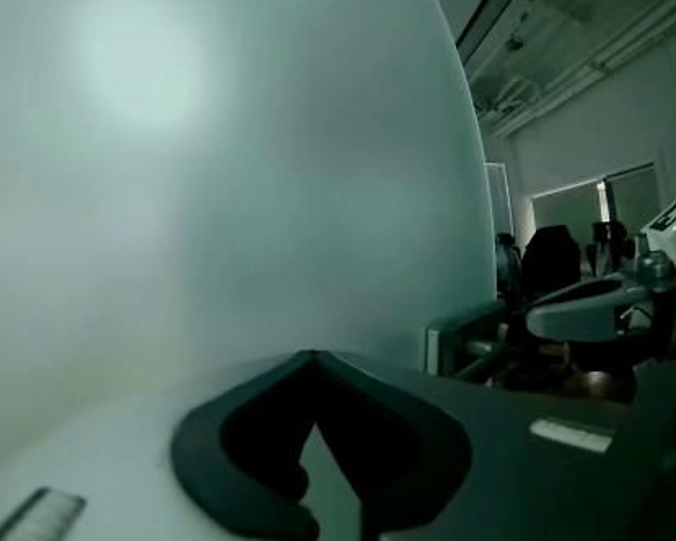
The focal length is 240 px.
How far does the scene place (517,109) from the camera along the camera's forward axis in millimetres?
2446

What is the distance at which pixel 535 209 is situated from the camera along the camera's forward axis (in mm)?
2978

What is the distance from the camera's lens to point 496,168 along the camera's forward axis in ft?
9.93

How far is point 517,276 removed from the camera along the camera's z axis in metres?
2.23

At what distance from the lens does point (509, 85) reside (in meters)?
2.22

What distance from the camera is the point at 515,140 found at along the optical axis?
290.1cm
